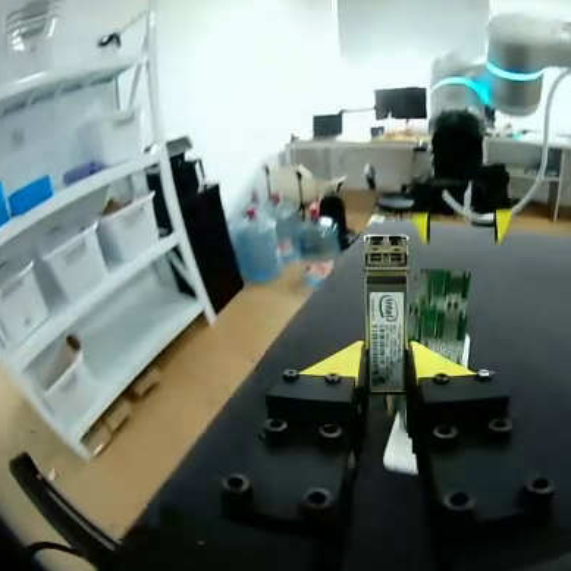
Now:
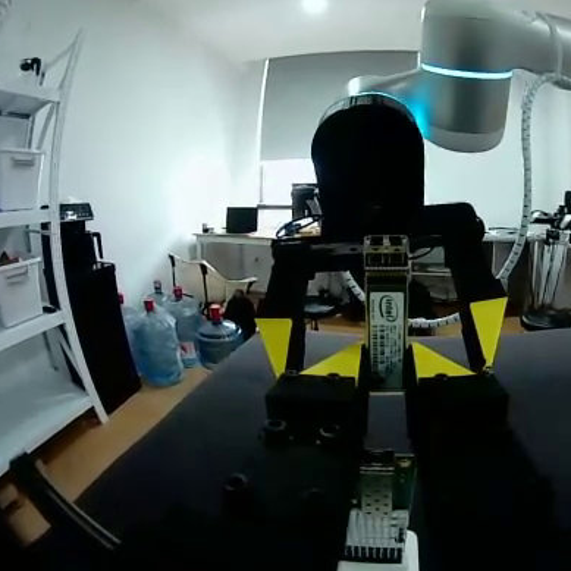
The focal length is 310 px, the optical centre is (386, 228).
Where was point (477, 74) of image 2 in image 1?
[519, 75]
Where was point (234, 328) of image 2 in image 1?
[329, 224]
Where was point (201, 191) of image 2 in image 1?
[288, 105]
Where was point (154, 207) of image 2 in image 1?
[245, 126]
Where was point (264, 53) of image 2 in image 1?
out of view
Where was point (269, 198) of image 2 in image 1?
[352, 103]
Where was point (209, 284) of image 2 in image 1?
[303, 187]
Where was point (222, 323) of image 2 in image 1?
[319, 222]
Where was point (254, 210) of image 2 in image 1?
[338, 116]
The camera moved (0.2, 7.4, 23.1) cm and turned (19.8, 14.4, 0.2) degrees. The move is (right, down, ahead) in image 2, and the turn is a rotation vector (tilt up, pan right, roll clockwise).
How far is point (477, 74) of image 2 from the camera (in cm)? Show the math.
Match in image 1: (519, 75)
Lens distortion: too large to triangulate
Depth by eye ≈ 26.6 cm
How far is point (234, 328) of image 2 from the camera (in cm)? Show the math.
Match in image 1: (329, 224)
Lens distortion: too large to triangulate
Depth by eye ≈ 136.5 cm
